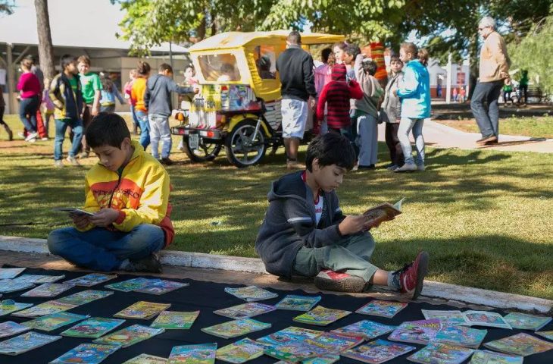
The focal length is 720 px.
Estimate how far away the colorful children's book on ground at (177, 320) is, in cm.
403.5
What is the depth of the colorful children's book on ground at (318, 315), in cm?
409.0
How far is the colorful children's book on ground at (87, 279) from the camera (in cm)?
494.5
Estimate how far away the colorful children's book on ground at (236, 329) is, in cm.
389.1
